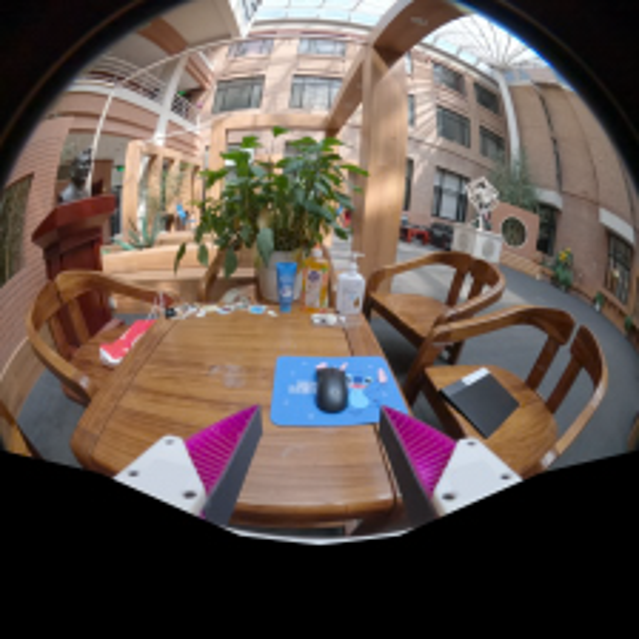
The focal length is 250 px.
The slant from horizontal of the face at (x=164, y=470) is 22°.
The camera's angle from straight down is 63°.
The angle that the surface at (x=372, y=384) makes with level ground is 2°.
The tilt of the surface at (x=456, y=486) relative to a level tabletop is 24°.
